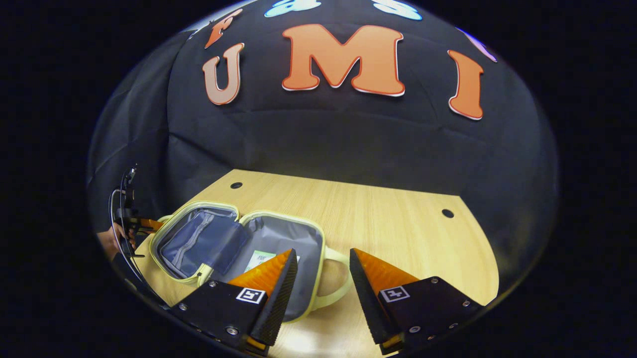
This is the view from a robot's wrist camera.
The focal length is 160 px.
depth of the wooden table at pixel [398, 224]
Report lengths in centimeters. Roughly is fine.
43 cm.
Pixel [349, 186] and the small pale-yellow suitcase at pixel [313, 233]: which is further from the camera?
Pixel [349, 186].
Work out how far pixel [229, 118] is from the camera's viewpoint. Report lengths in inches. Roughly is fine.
20 in.
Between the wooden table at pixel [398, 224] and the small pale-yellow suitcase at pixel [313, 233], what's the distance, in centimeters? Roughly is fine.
26 cm.
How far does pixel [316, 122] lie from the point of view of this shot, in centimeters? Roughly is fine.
48 cm.
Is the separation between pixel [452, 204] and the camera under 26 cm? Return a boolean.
False
